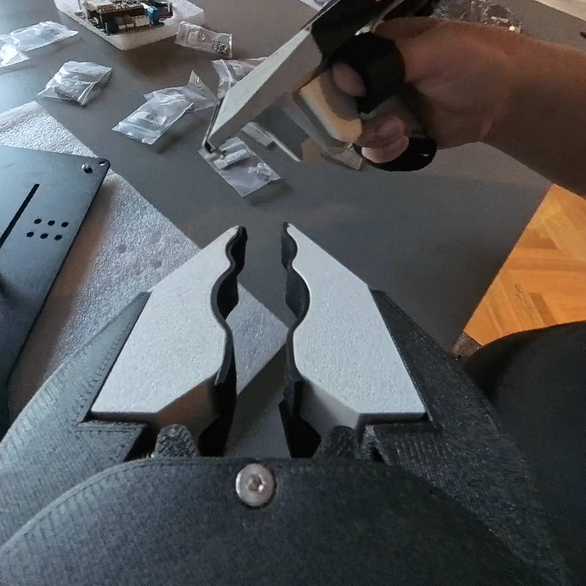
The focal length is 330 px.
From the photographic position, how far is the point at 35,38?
27.0 cm

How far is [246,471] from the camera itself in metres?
0.055

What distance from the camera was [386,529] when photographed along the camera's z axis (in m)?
0.051

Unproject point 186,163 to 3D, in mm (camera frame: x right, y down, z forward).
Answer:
(-86, -105, 241)

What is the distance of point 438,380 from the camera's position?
0.247 ft

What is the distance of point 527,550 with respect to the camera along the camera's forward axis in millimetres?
54

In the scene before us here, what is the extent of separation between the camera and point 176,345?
3.07 inches

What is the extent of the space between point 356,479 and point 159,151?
10.33 inches

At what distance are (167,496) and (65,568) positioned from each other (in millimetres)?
14

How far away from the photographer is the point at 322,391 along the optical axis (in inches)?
2.81

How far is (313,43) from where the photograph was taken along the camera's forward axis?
132mm

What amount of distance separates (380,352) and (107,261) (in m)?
0.176

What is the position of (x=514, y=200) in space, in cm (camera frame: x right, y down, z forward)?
(19.2, -8.5, 29.8)

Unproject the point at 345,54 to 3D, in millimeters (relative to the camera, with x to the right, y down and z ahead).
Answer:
(24, -113, 144)

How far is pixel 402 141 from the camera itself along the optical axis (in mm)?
197

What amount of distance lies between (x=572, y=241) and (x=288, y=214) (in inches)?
89.13

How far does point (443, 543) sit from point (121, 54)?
16.32 inches

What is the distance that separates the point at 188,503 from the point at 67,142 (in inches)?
10.82
